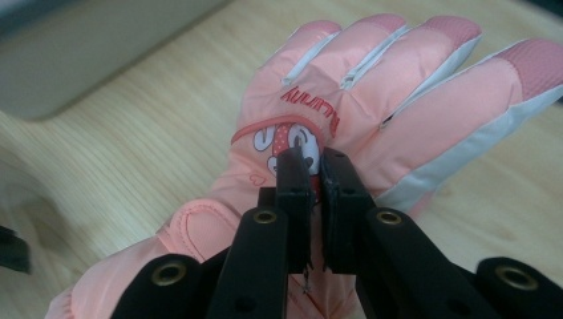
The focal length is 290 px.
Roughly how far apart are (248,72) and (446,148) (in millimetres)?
202

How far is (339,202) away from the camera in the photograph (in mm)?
76

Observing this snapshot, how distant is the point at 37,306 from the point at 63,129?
0.431ft

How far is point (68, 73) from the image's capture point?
222mm

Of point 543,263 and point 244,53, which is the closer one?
point 543,263

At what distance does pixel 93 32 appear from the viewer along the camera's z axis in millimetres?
214

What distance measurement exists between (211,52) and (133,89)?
7.8cm

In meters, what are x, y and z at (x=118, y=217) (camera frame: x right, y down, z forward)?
(-0.117, 0.042, 0.207)

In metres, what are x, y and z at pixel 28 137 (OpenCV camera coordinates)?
(-0.204, -0.017, 0.232)

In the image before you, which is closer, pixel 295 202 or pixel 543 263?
pixel 295 202

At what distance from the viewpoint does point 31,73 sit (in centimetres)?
20.1

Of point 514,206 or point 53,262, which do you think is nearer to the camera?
point 53,262

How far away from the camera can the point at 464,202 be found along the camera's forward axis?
0.22 m

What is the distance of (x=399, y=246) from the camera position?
0.06 metres

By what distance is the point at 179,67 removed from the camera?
26.5 centimetres

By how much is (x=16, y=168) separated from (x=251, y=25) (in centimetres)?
23.4

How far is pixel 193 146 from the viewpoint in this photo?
0.761 ft

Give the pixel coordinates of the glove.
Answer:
(371,100)
